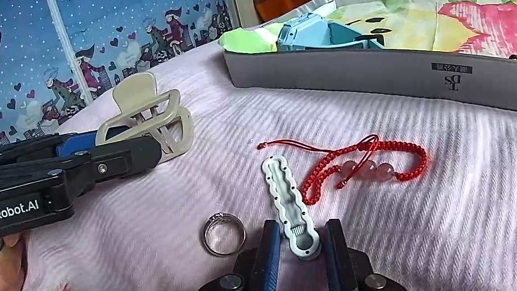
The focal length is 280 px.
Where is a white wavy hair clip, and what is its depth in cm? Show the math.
Position in the image: (290, 210)
Edges: (276, 213), (303, 202)
Size in the image = √((303 - 276)² + (213 - 202)²) = 29 px
Physical size ≈ 1.3 cm
Depth = focal length · physical size / size in the image = 280 · 1.3 / 29 = 12.6 cm
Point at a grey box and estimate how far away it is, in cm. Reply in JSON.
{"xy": [431, 87], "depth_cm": 14.5}
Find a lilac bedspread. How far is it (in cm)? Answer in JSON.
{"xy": [498, 215], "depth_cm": 8.3}
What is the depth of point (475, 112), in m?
0.124
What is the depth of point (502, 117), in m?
0.116
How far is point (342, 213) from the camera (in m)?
0.113
